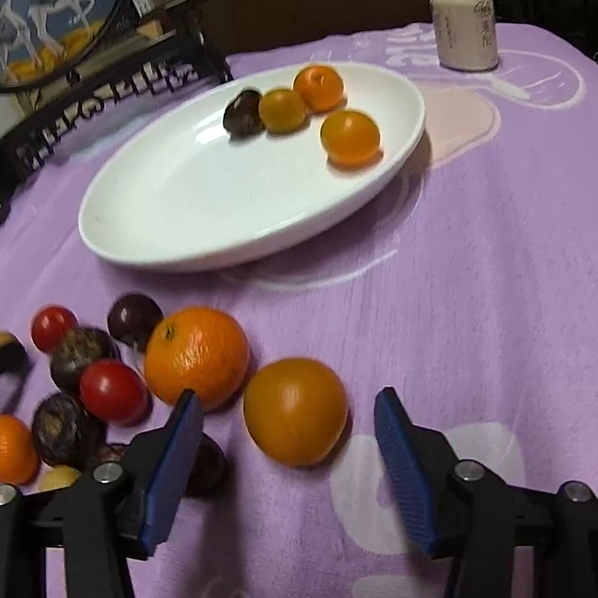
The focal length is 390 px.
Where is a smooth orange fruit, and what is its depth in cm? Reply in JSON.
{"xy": [295, 411], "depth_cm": 11.8}
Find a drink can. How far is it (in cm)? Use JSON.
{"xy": [464, 36], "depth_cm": 27.6}
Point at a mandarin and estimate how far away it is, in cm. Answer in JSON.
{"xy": [196, 357], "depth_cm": 14.1}
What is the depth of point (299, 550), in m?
0.113
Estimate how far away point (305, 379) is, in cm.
12.2
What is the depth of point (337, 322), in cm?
16.9
